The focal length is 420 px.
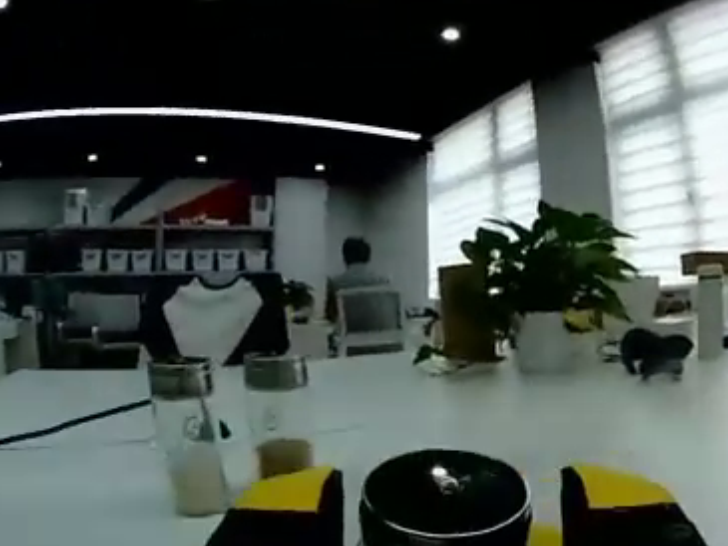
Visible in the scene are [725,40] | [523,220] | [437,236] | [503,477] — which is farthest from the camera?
[437,236]

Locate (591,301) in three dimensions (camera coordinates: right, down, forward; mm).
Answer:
(467, 59, 776)

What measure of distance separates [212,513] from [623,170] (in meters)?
2.713

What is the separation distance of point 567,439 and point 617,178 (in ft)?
7.935

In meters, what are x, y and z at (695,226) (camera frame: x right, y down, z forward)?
(1.758, -0.277, 1.738)

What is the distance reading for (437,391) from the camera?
0.717 metres

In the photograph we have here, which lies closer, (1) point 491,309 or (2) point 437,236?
(1) point 491,309

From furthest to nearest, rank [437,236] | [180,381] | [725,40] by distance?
[437,236]
[725,40]
[180,381]

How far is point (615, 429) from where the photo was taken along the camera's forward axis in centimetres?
40.6

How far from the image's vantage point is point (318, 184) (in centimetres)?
548.2

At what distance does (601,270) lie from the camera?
0.743 m

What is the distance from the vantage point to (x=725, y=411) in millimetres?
367

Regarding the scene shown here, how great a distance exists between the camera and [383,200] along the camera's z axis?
5.497m

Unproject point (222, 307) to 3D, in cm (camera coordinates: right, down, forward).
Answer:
(-41.5, 9.6, 117.1)

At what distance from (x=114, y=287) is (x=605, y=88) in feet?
17.196

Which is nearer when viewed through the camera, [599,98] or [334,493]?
[334,493]

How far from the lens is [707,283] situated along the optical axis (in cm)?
70.2

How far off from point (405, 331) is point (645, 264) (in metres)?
1.579

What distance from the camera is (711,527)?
0.167 m

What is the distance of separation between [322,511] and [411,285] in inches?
185.87

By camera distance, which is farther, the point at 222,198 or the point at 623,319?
the point at 222,198

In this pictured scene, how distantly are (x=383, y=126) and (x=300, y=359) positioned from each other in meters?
3.955

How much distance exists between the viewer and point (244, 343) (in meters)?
1.120
